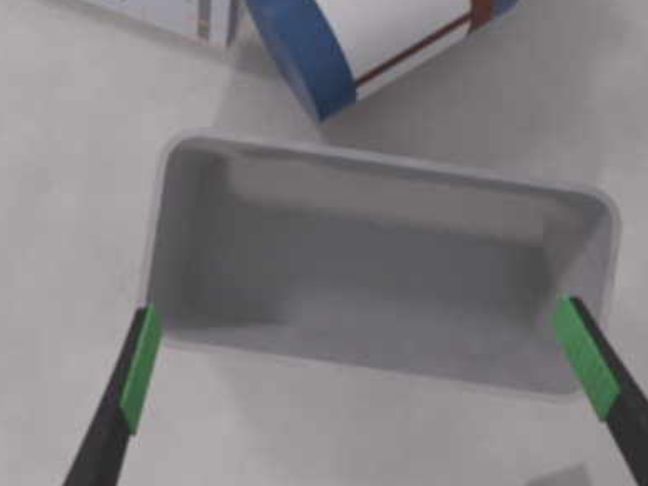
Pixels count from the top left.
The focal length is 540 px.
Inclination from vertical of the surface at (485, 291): 90°
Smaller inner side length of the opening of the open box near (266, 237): 61mm
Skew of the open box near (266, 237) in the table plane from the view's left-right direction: 8°
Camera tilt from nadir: 2°
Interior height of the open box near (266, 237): 47mm
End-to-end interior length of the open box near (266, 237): 135mm
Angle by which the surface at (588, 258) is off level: 90°
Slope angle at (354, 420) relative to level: 0°
